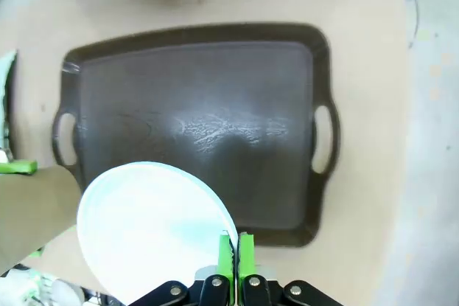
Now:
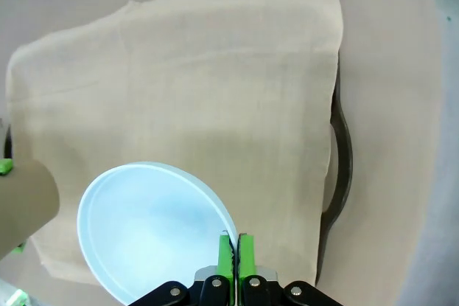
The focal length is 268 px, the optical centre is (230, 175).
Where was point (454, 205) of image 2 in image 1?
[443, 210]
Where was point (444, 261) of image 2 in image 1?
[435, 265]
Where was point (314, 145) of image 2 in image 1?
[313, 126]
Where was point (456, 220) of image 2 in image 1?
[445, 225]
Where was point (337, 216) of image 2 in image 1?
[331, 175]
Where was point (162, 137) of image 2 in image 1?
[201, 120]
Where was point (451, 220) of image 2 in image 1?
[440, 225]
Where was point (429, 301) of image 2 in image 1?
[422, 305]
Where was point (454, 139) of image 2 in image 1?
[440, 148]
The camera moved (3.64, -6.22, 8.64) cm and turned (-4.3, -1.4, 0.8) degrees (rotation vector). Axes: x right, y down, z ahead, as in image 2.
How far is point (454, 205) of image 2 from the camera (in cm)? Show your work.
In image 1: (443, 210)
Lens distortion: too large to triangulate
Estimated depth ≈ 106.3 cm
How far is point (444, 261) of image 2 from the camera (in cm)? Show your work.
In image 1: (435, 265)
Lens distortion: too large to triangulate
Estimated depth ≈ 115.0 cm
